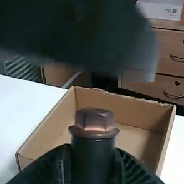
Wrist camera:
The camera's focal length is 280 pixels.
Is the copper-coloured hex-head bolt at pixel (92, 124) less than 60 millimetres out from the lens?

no

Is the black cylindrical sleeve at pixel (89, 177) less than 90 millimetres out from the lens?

no

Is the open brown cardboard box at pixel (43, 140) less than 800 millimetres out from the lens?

yes

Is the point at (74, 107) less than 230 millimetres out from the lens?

no

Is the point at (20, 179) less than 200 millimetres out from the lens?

yes

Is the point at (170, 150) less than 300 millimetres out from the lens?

no

